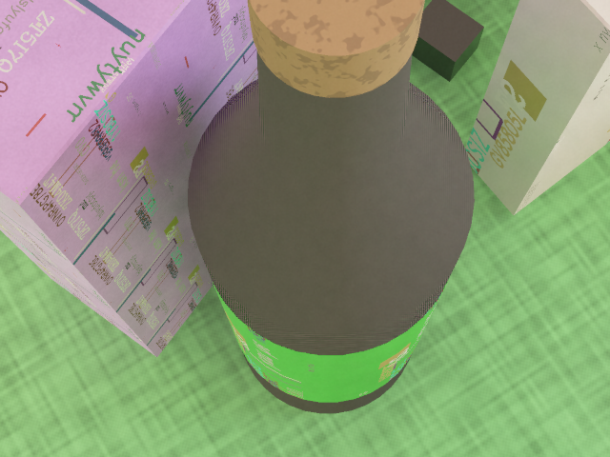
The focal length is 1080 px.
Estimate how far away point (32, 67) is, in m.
0.259
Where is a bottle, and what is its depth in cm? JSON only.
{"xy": [331, 201], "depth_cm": 23.5}
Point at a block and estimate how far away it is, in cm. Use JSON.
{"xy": [446, 38], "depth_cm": 47.7}
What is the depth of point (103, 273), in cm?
33.2
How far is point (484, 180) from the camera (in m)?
0.479
